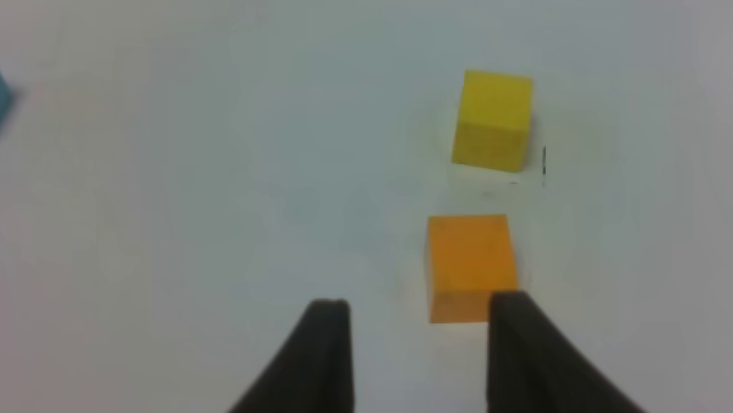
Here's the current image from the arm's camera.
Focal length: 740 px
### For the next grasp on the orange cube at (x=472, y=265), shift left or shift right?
I'm going with right.

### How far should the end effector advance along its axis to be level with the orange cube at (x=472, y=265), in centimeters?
21.0 cm.

